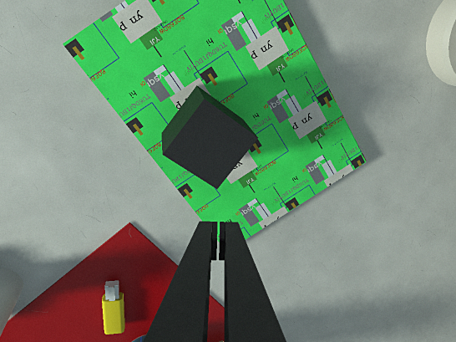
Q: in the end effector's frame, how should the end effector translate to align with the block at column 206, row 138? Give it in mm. left 9mm, up 13mm
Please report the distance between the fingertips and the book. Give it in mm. 169mm
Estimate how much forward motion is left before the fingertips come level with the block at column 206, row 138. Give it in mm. 111mm
